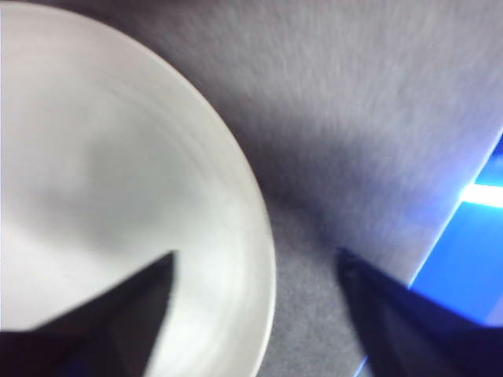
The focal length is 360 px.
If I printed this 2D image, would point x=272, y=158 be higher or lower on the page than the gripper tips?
Higher.
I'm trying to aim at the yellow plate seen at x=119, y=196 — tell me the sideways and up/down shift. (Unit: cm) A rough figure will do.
6 centimetres to the left / 2 centimetres up.
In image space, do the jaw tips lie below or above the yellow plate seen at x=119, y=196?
Below.
